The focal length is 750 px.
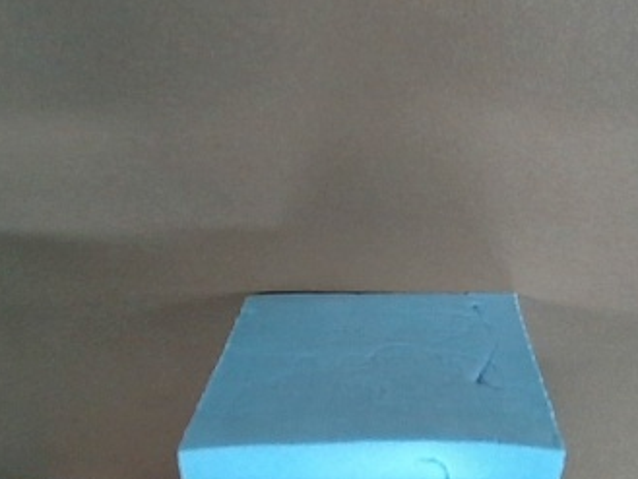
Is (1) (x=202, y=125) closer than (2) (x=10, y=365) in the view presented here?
Yes

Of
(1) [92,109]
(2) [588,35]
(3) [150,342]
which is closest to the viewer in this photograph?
(2) [588,35]

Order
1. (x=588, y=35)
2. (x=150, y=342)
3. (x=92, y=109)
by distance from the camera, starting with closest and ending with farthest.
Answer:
(x=588, y=35), (x=92, y=109), (x=150, y=342)

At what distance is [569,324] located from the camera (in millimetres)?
166

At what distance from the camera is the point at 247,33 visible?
15.0 cm

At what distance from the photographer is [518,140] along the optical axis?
0.492 feet

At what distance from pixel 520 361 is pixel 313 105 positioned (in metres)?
0.065

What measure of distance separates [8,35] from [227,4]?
0.148 feet

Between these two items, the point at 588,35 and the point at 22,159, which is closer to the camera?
the point at 588,35

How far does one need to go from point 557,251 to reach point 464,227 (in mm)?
21

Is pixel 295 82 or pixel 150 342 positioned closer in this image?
pixel 295 82

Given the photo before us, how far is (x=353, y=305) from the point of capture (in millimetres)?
164

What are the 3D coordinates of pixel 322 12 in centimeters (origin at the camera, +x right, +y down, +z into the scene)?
(0.1, -4.4, 14.5)

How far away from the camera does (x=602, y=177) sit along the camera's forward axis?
151 millimetres

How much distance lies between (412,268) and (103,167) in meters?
0.069

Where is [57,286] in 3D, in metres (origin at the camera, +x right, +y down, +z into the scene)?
(-0.059, 0.010, 0.181)

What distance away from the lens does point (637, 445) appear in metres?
0.177

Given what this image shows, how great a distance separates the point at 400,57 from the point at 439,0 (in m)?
0.013

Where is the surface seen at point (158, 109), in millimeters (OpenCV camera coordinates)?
(-32, -27, 159)

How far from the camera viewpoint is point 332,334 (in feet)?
0.498

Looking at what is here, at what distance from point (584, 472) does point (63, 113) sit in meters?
0.147

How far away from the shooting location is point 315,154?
15.8 cm

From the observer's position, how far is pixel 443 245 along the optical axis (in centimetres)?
16.2
